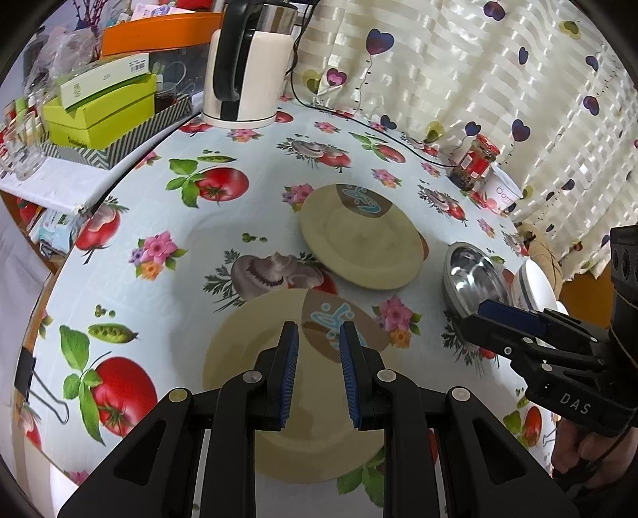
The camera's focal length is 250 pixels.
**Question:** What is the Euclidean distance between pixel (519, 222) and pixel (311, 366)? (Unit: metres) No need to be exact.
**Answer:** about 0.86 metres

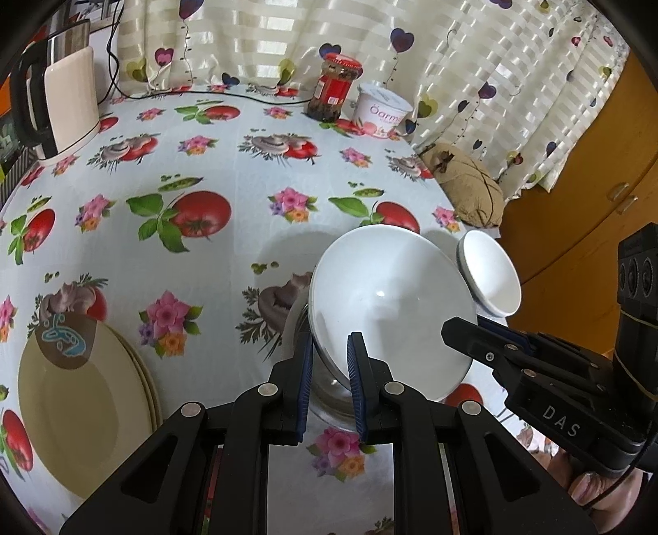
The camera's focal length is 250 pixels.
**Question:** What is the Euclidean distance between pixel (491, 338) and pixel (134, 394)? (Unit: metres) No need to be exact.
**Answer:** about 0.22 metres

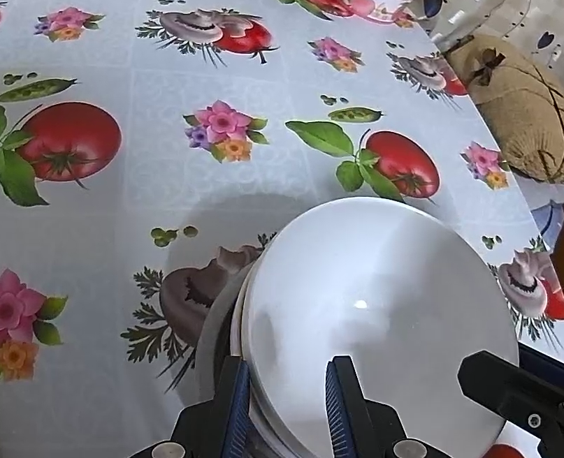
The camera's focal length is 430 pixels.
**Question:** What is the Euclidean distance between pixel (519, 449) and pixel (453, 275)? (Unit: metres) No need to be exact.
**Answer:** about 0.16 metres

